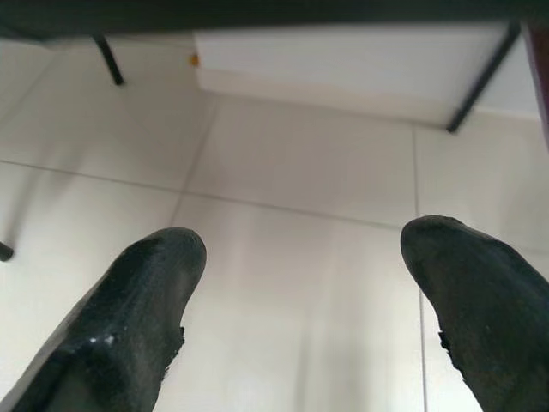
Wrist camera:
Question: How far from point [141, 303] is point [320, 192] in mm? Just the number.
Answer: 783

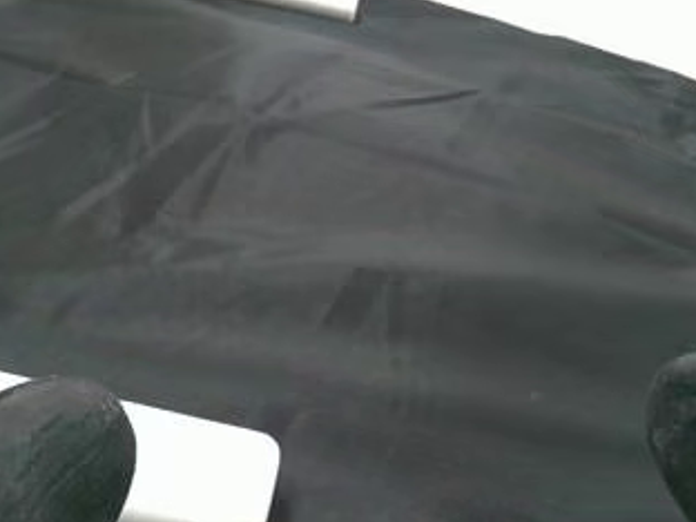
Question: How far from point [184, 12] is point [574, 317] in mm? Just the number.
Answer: 328

